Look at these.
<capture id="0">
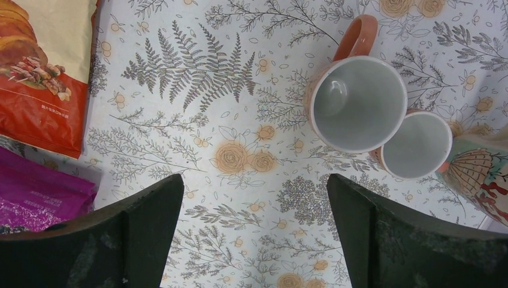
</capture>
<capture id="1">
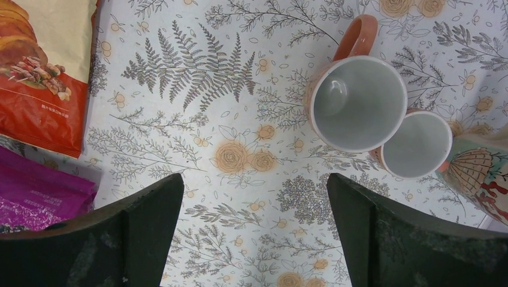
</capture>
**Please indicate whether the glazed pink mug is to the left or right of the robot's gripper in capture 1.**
right

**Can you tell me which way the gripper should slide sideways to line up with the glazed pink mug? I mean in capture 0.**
right

